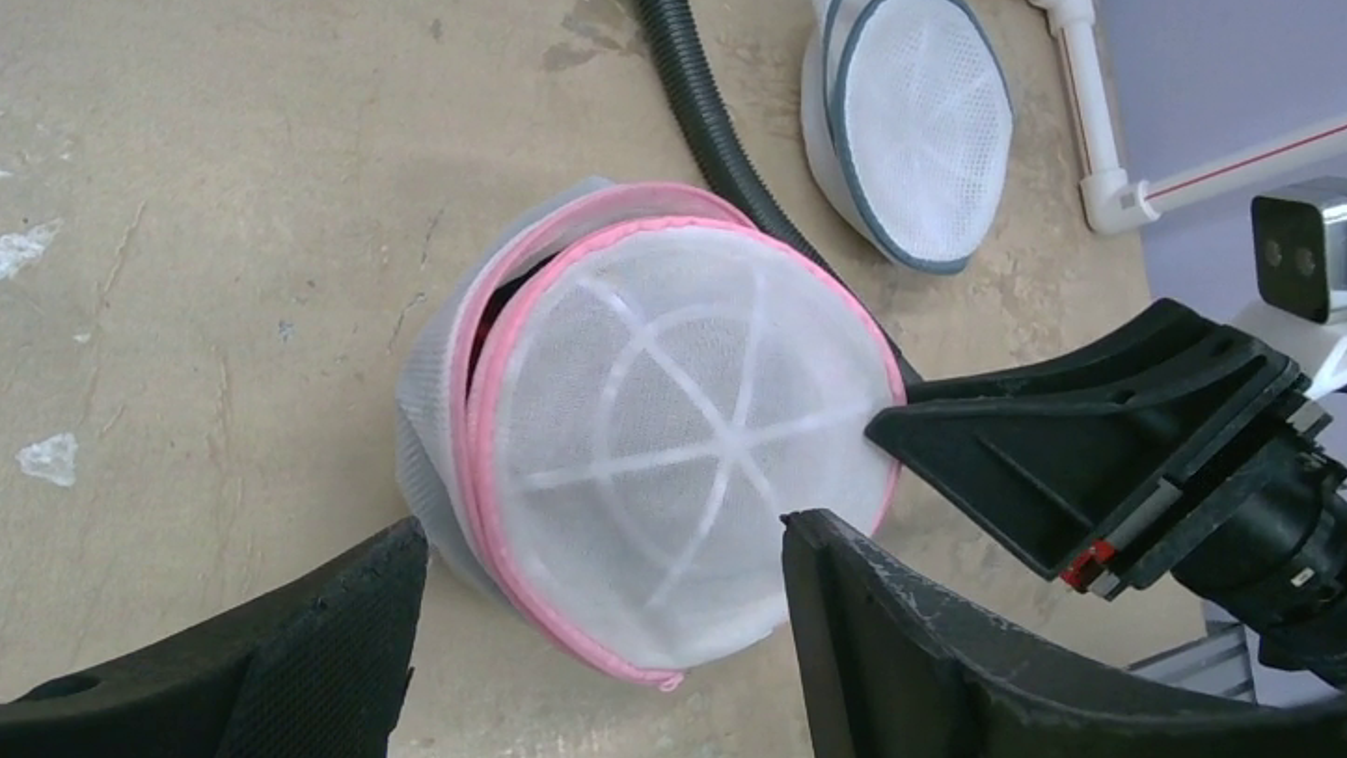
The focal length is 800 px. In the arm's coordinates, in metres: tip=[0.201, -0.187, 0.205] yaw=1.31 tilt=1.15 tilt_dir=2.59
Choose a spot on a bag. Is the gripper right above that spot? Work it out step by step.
Bag: at (679, 479)
Where the gripper would land: (363, 553)
Offset right in the picture ≈ 0.064 m
Offset up in the picture ≈ 0.021 m
Picture right, in the arm's axes = (cos(yaw), sin(yaw)) = (cos(1.31), sin(1.31)) = (0.258, 0.966)
Picture up, in the arm's axes = (-sin(yaw), cos(yaw)) = (-0.966, 0.258)
Move = offset right × picture right + offset up × picture up = 0.064 × (0.258, 0.966) + 0.021 × (-0.966, 0.258) = (-0.004, 0.067) m
Goal = tip + move = (0.201, -0.187) + (-0.004, 0.067) = (0.197, -0.120) m
Distance to move = √((-0.004)² + 0.067²) = 0.067 m
Lined up (within 0.02 m)? 0.067 ≥ 0.02, so no
